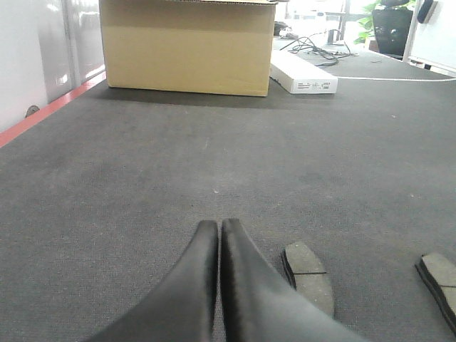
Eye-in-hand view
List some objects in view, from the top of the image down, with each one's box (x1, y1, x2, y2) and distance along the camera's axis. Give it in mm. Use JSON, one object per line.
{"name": "brown cardboard box", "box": [100, 0, 276, 96], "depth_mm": 938}
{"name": "whiteboard", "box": [410, 0, 456, 71], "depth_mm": 1546}
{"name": "white box", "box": [270, 51, 338, 94], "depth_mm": 1053}

